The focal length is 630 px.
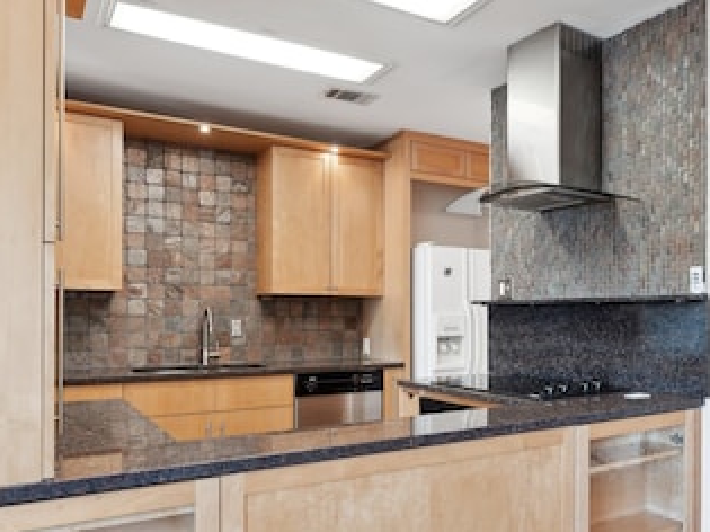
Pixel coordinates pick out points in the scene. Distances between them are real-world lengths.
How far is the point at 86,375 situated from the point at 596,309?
2.86 m

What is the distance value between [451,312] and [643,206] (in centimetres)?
212

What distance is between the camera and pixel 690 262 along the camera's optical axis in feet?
7.78

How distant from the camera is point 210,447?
5.00ft

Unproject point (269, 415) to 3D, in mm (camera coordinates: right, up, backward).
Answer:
(-515, -962, -4076)

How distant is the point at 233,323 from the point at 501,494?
3.18 m

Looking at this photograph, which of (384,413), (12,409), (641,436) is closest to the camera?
(12,409)

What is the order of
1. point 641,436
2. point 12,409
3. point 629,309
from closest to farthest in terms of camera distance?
point 12,409 → point 641,436 → point 629,309

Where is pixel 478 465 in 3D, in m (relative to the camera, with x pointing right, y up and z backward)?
(0.36, -0.58, -1.75)

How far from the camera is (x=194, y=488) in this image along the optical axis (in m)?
1.38

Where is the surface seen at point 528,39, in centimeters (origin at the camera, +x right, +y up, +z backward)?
(82, 104, -292)

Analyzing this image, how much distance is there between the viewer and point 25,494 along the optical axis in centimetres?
124

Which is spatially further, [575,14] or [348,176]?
[348,176]

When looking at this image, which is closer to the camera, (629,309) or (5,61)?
(5,61)

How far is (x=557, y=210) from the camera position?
311cm

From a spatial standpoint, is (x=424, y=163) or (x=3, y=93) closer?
(x=3, y=93)

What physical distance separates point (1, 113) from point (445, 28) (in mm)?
2075

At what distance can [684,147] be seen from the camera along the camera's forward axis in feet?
8.07

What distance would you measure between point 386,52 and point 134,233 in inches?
85.4

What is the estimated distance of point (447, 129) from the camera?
14.9 ft

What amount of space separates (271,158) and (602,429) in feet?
10.5

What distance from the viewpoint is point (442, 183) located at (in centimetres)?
482

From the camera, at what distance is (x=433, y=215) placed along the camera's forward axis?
17.1ft
